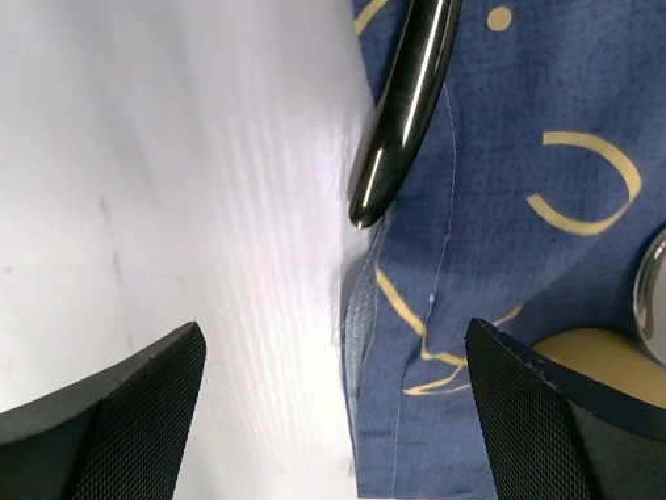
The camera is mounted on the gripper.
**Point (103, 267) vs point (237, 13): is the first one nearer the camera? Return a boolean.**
False

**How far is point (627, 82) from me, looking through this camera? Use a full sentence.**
The distance between the camera and point (627, 82) comes out to 5.5 inches.

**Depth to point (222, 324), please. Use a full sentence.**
In this image, the depth of point (222, 324) is roughly 8.8 inches.

